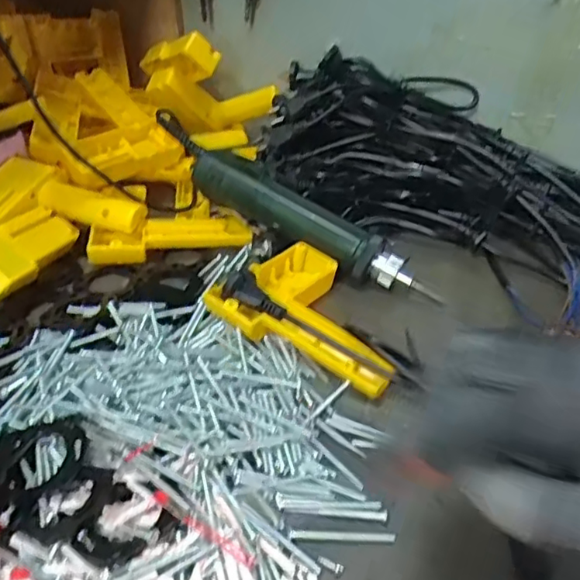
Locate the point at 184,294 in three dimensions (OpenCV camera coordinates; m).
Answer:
(-0.090, 0.004, 0.501)

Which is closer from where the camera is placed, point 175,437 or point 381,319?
point 175,437

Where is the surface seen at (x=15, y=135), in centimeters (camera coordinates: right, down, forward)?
(-26.8, -15.1, 57.5)

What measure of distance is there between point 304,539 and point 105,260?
12.14 inches

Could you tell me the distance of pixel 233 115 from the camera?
72.8 cm

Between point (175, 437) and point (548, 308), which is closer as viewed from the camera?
point (175, 437)

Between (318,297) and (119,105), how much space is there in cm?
33.6

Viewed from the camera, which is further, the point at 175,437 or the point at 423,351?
the point at 423,351

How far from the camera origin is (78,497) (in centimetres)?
32.4

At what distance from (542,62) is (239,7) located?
0.35 m

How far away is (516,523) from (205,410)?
0.21 meters

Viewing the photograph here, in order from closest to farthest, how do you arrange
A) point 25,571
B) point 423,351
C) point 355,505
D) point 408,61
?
point 25,571, point 355,505, point 423,351, point 408,61

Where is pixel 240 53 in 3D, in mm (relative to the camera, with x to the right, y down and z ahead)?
(-63, -303, 753)

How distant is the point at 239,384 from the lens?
1.297ft

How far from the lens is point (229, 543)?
0.30 metres

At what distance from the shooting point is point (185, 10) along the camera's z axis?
716mm

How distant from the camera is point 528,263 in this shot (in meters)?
0.53

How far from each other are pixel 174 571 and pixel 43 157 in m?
0.45

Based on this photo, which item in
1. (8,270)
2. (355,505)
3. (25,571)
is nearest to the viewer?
(25,571)

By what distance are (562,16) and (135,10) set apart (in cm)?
51.3

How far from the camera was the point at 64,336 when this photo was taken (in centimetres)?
43.6

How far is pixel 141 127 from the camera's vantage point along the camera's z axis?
2.055ft

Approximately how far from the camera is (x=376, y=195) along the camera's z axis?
0.58m
